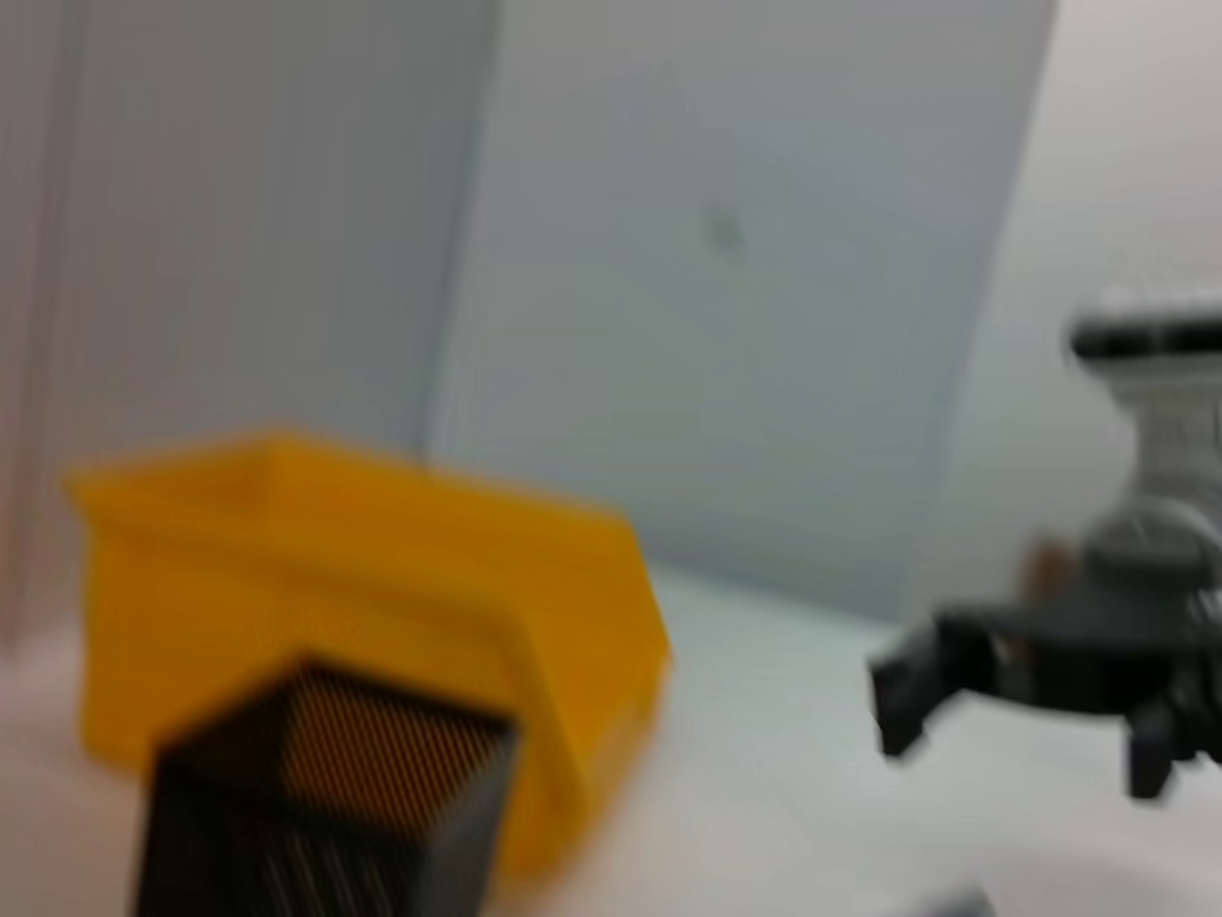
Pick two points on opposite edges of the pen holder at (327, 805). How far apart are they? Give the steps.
Real span ≈ 9.0 cm
Edges: (151, 790), (506, 790)
Apparent span = 506 - 151 = 355 px
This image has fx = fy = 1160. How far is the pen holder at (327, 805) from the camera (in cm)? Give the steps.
Depth = focal length * real span / apparent span = 1160 * 9.0 / 355 = 29.4 cm
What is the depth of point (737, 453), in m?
0.900
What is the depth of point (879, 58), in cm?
83.1
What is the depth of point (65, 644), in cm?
57.5
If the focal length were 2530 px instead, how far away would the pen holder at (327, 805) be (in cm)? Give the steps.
Depth = focal length * real span / apparent span = 2530 * 9.0 / 355 = 64.1 cm
